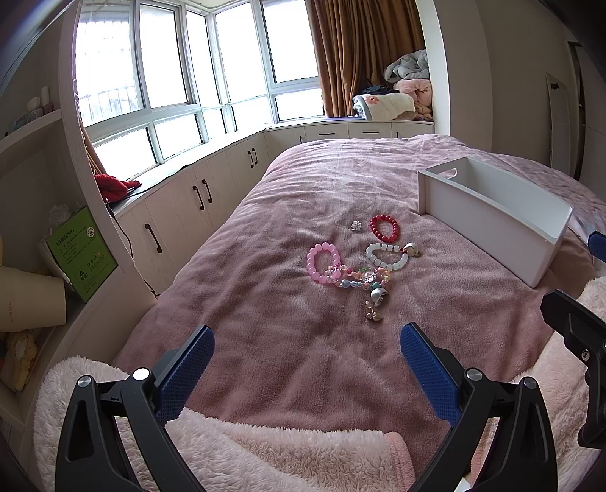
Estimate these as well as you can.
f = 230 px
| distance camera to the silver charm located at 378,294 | 28.5cm |
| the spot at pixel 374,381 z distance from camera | 20.3cm |
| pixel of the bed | 265,235 |
